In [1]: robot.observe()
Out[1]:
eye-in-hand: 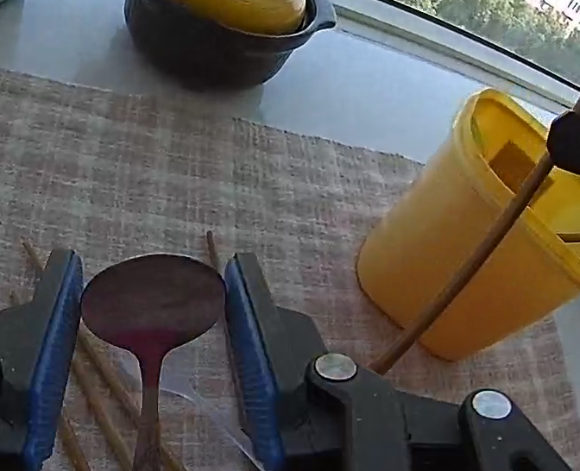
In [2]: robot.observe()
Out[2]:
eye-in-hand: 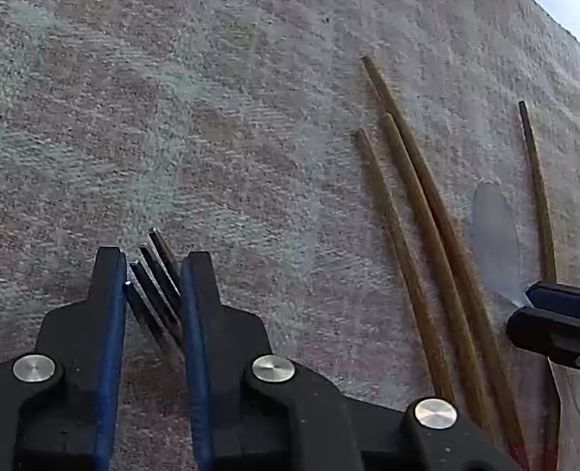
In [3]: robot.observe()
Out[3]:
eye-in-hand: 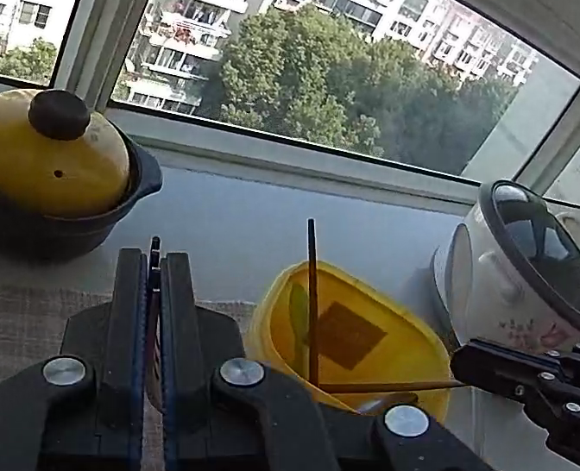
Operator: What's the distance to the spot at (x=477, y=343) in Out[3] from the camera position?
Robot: 0.240 metres
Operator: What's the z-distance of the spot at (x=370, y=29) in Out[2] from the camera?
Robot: 0.209 metres
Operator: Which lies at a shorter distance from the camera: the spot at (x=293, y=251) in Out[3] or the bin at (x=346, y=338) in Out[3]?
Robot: The bin at (x=346, y=338) in Out[3]
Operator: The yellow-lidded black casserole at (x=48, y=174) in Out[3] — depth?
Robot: 0.361 metres
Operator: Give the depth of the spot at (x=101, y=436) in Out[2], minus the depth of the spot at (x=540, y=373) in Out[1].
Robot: -0.355 metres
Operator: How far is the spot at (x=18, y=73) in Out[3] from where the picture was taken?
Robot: 0.512 metres
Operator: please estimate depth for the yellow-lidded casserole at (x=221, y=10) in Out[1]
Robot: 0.355 metres
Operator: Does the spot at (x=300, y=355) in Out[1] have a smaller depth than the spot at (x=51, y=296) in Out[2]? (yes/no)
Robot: Yes
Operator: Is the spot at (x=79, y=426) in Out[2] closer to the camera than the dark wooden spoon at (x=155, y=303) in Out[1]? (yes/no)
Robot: Yes
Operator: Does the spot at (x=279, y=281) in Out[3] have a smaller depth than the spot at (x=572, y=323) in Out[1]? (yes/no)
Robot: Yes
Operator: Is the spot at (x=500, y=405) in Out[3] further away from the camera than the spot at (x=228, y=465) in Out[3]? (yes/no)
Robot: Yes
